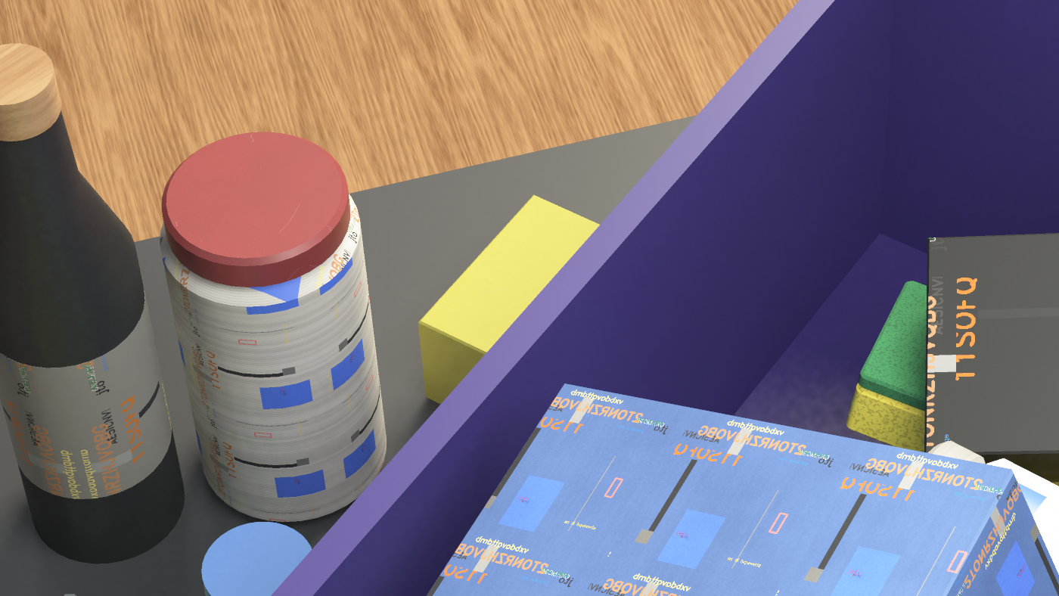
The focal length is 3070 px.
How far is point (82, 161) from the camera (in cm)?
218.4
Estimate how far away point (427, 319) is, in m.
1.195
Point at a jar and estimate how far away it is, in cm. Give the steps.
Pixel: (274, 325)
Endpoints: (179, 344), (370, 309)
Size in pixels = √((370 − 179)² + (344 − 309)²) = 194 px
Physical size ≈ 7.1 cm
Distance = focal length × physical size ÷ size in pixels = 3070 × 7.1 ÷ 194 = 112.4 cm
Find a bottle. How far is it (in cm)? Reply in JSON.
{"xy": [76, 341], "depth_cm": 108.7}
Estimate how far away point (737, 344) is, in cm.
118.4
